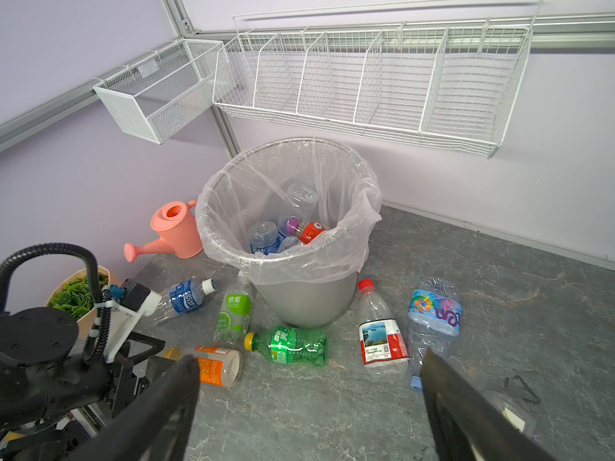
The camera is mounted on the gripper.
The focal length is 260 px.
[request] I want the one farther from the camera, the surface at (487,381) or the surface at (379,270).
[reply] surface at (379,270)
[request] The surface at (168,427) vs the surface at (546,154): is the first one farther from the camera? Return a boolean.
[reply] false
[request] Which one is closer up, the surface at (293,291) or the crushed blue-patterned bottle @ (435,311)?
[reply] surface at (293,291)
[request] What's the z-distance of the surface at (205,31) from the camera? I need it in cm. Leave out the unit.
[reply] 64.4
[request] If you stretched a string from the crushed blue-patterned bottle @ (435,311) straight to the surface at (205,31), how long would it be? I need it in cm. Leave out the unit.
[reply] 80.3
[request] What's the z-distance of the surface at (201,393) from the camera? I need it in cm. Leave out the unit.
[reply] 50.8
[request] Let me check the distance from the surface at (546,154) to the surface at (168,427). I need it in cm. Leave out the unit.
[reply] 65.3
